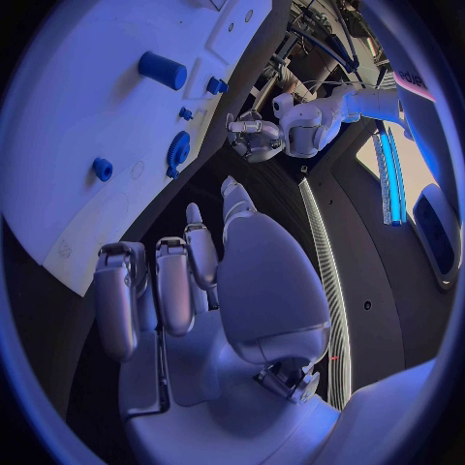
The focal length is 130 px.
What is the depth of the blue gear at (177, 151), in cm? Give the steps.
True size ≈ 7.3 cm
Endpoints: (168, 175), (186, 132)
Size in the image = √((186 − 168)² + (175 − 132)²) = 47 px
Depth = focal length × true size ÷ size in the image = 130 × 7.3 ÷ 47 = 20.2 cm
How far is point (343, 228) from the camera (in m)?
1.391
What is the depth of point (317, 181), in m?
2.099
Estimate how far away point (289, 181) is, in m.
2.158
